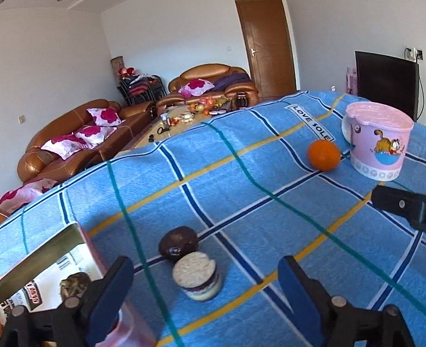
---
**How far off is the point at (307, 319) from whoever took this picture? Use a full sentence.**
The distance between the lens and the point at (307, 319) is 6.1 centimetres.

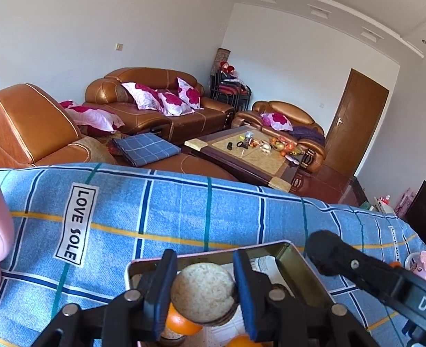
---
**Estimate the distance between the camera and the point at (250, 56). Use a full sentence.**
The estimated depth of the point at (250, 56) from the camera is 373.2 centimetres.

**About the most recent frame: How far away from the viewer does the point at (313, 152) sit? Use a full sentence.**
From where the picture was taken, the point at (313, 152) is about 290.6 centimetres away.

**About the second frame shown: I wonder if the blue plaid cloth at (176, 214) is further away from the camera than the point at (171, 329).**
yes

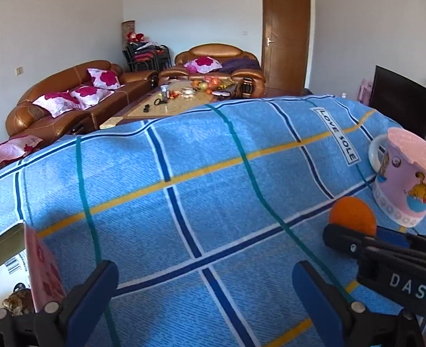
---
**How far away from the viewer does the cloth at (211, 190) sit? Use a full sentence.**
The cloth at (211, 190) lies at roughly 19.3 centimetres from the camera.

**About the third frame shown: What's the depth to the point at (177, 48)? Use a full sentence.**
The point at (177, 48) is at a depth of 339.0 centimetres.

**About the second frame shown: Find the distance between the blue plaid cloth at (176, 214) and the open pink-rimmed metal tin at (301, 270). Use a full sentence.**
Measured in 3D, the distance from the blue plaid cloth at (176, 214) to the open pink-rimmed metal tin at (301, 270) is 16.7 centimetres.

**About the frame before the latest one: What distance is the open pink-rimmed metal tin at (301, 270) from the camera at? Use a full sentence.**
From where the picture was taken, the open pink-rimmed metal tin at (301, 270) is about 22.2 centimetres away.

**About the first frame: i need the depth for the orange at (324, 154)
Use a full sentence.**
The orange at (324, 154) sits 24.9 centimetres from the camera.

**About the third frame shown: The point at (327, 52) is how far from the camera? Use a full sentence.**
From the lens, the point at (327, 52) is about 260.5 centimetres away.

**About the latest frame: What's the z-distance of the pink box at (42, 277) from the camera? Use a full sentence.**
The pink box at (42, 277) sits 9.2 centimetres from the camera.

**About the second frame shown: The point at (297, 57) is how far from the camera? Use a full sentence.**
From where the picture was taken, the point at (297, 57) is about 339.7 centimetres away.

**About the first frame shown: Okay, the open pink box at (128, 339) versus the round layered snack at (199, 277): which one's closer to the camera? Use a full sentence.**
Of the open pink box at (128, 339) and the round layered snack at (199, 277), nearest the camera position is the open pink box.

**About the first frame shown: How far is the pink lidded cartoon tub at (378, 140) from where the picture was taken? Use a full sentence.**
The estimated depth of the pink lidded cartoon tub at (378, 140) from the camera is 19.7 centimetres.

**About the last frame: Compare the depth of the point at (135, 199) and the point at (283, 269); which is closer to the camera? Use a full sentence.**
Comparing how far the point at (135, 199) and the point at (283, 269) are from the camera, the nearer is the point at (283, 269).

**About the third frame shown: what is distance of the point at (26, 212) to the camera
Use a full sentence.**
Measured from the camera, the point at (26, 212) is 14.2 centimetres away.

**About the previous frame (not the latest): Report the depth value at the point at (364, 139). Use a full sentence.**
The distance from the camera to the point at (364, 139) is 335.1 centimetres.

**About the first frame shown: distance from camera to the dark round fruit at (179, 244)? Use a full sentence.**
The estimated depth of the dark round fruit at (179, 244) from the camera is 17.3 centimetres.

